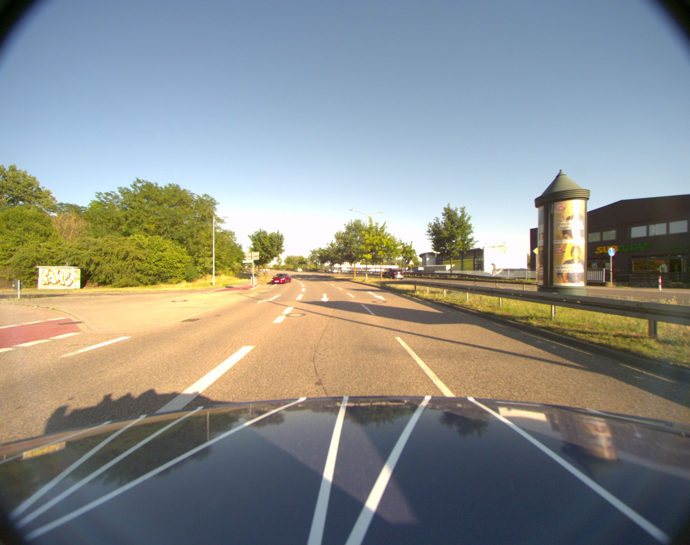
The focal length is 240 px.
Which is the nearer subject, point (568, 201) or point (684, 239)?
point (568, 201)

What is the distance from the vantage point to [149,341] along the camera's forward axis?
624 cm

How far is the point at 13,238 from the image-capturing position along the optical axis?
961 inches

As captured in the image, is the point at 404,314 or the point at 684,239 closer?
the point at 404,314

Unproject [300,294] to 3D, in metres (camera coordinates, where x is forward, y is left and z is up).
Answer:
(17.76, 3.32, -1.45)

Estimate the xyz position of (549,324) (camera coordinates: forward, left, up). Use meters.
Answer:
(6.40, -5.36, -1.30)

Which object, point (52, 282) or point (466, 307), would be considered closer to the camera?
point (466, 307)

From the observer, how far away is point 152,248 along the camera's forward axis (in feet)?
86.2

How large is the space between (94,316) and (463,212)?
3455cm

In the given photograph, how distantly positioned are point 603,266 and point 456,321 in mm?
35492

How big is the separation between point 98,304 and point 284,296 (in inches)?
388

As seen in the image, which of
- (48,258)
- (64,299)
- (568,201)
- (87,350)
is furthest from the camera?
(48,258)

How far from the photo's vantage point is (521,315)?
7548 millimetres

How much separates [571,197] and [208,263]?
38883mm

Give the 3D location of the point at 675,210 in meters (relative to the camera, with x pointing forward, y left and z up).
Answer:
(21.09, -28.63, 5.67)

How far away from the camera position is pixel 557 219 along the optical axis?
975 centimetres

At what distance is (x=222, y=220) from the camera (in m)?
43.4

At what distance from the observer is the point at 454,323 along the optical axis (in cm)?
773

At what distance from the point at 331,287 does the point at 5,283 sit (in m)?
29.1

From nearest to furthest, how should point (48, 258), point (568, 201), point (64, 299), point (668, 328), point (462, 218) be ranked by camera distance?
point (668, 328), point (568, 201), point (64, 299), point (48, 258), point (462, 218)

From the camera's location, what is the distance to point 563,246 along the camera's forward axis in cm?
960

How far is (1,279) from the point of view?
71.6 ft

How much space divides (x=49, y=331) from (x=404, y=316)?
1128 centimetres
